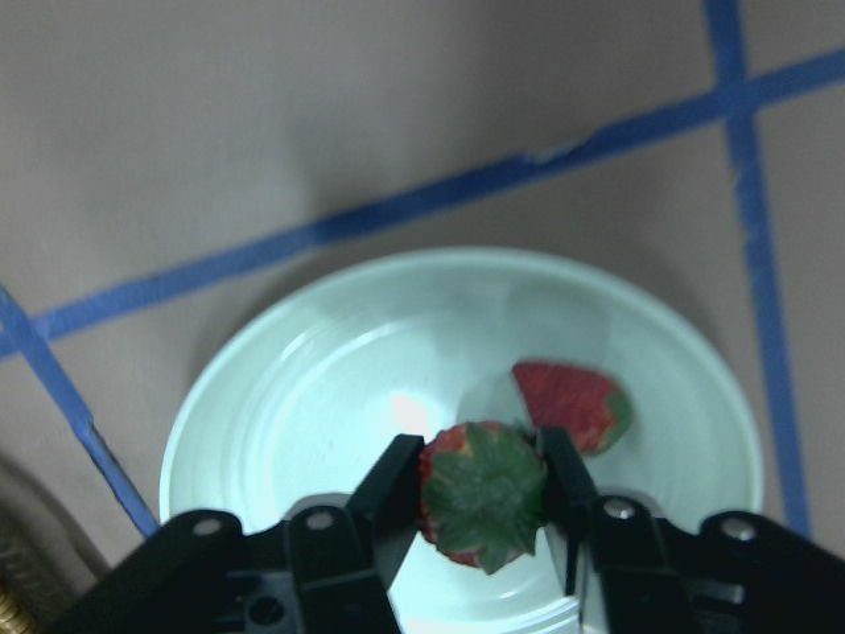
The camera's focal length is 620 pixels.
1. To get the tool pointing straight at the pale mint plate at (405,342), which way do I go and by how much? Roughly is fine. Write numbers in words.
Two centimetres left, then two centimetres up.
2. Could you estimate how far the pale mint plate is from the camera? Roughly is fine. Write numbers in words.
Twenty-one centimetres.
